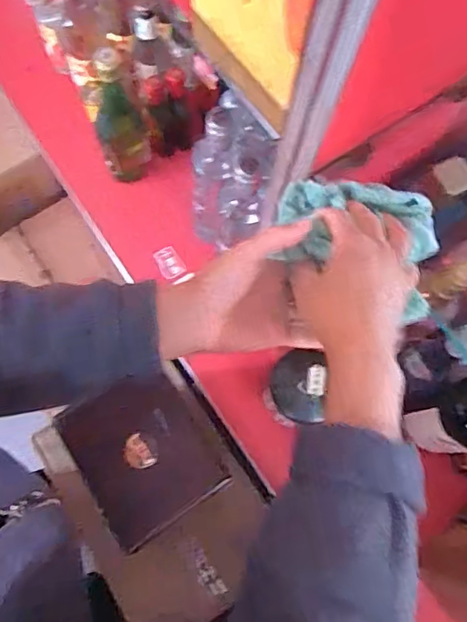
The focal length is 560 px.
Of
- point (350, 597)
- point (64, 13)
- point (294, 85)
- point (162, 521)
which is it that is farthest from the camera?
point (64, 13)

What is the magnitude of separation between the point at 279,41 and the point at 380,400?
270 mm

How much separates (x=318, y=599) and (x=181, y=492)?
29.3cm

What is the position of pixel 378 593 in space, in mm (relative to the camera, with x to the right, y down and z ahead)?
(71, 139, 302)

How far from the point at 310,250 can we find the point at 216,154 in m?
0.29

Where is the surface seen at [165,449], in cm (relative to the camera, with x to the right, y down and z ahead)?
(-7.2, 14.2, 59.6)

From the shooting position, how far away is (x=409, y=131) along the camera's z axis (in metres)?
0.64

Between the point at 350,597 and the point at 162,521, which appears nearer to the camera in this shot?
the point at 350,597

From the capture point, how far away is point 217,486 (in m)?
0.59

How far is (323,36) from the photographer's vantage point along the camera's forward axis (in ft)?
1.20

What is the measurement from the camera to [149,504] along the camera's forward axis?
0.58 m

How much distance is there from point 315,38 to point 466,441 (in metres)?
0.48

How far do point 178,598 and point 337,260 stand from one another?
1.945ft

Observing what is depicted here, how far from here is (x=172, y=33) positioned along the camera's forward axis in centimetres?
89.0

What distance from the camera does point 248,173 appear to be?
0.60 metres

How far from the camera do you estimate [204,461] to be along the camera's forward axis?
592mm

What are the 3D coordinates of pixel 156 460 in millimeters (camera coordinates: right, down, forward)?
(-81, 152, 594)

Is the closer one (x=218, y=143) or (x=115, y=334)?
(x=115, y=334)

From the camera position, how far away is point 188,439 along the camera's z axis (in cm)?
59.7

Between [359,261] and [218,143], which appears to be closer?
[359,261]

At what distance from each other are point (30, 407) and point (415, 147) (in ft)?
1.69

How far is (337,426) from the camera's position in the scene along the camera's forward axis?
0.34 metres

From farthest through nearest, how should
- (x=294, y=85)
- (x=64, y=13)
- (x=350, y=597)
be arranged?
(x=64, y=13), (x=294, y=85), (x=350, y=597)
